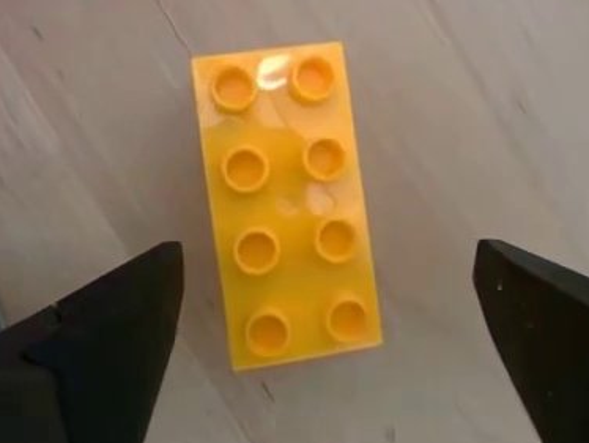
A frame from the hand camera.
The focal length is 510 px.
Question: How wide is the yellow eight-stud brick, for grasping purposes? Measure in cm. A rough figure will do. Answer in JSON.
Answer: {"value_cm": 3}

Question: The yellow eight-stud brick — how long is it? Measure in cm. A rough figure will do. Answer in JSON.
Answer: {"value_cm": 6}

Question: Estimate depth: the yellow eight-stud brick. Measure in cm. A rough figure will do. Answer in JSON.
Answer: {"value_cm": 10}

